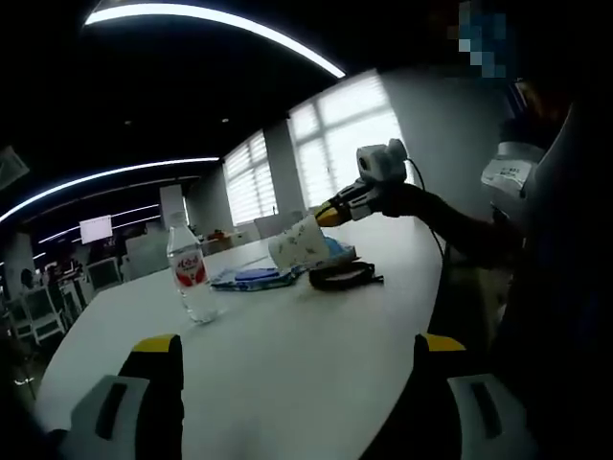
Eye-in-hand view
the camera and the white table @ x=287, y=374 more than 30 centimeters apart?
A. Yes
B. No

B. No

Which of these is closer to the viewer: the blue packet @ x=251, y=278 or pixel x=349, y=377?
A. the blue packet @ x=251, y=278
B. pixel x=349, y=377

B. pixel x=349, y=377

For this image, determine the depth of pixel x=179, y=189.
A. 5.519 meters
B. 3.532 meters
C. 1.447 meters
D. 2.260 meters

A. 5.519 meters

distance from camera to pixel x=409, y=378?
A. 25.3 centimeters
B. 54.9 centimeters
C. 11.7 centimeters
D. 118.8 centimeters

C. 11.7 centimeters

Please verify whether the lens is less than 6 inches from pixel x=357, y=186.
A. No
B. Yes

A. No

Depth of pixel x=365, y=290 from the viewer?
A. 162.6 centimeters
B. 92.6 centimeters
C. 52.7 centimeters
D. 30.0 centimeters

D. 30.0 centimeters

